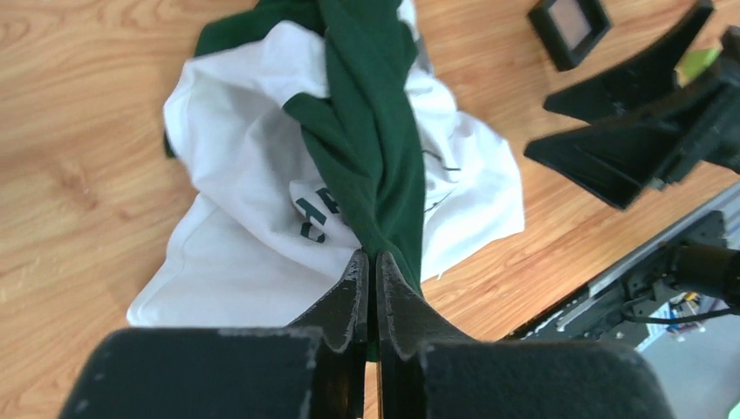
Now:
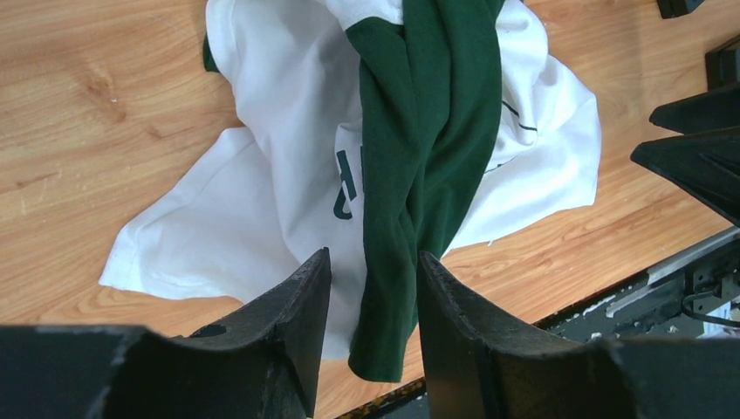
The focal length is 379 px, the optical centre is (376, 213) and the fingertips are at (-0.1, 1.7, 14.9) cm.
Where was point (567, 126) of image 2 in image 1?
[489, 168]
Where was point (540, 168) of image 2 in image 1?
[472, 204]
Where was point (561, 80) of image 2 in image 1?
[476, 131]
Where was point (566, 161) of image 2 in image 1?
[494, 196]
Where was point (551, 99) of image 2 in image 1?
[470, 148]
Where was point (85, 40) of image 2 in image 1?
[59, 143]
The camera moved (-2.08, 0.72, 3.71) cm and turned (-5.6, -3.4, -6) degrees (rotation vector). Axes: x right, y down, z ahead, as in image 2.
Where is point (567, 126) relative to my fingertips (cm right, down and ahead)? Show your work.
Same point in image 1: (489, 168)
Lens distortion: small
With the camera's turn undone = (489, 168) rotated by (5.6, 3.4, 6) degrees = (522, 142)
Shift in x = 522 - 567 = -45 px
Pixels from centre = 522 - 376 = 146 px
Depth = (focal length * move right - pixels from centre * move ahead) / shift = (379 * (-2.08) - 146 * 3.71) / (-45) = (-788.32 - 541.66) / (-45) = -1329.98 / (-45) = 29.6 cm
Right of the camera ~ 15.1 cm
Down from the camera ~ -6.9 cm
Offset = (right, down, depth) - fingertips = (15.1, -6.9, 29.6) - (-0.1, 1.7, 14.9) = (15.2, -8.6, 14.7) cm
Would closing now pinch that exact spot? no
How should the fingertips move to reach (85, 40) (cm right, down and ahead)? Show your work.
Same point in image 1: (59, 143)
Lens distortion: small
With the camera's turn undone = (59, 143) rotated by (5.6, 3.4, 6) degrees = (98, 77)
Shift in y = 77 - 40 = 37 px
Pixels from centre = 77 - 213 = -136 px
Depth = (focal length * move down - pixels from centre * move ahead) / shift = (379 * 0.72 - (-136) * 3.71) / 37 = (272.88 - (-504.56)) / 37 = 777.44 / 37 = 21.0 cm
Right of the camera ~ -16.4 cm
Down from the camera ~ -9.7 cm
Offset = (right, down, depth) - fingertips = (-16.4, -9.7, 21.0) - (-0.1, 1.7, 14.9) = (-16.3, -11.4, 6.1) cm
Would closing now pinch that exact spot? no
